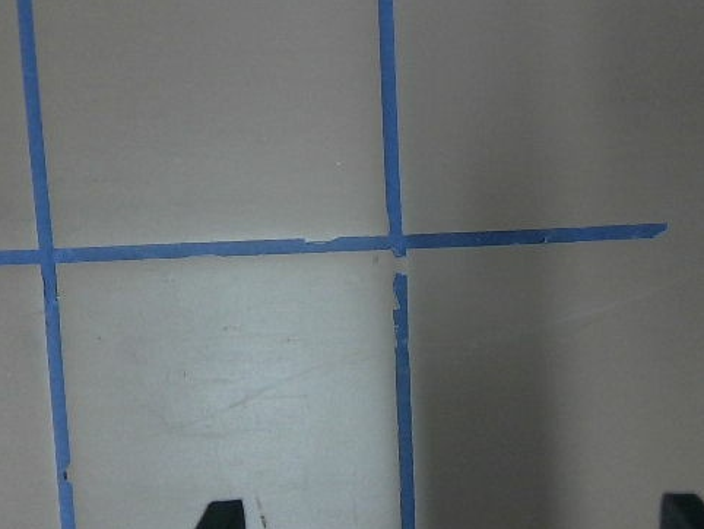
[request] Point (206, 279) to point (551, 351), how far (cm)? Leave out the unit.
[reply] 24.3
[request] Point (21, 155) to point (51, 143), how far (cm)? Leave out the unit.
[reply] 2.2
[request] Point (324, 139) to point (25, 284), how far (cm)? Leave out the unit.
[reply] 22.8
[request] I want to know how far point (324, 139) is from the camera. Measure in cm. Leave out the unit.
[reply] 46.0
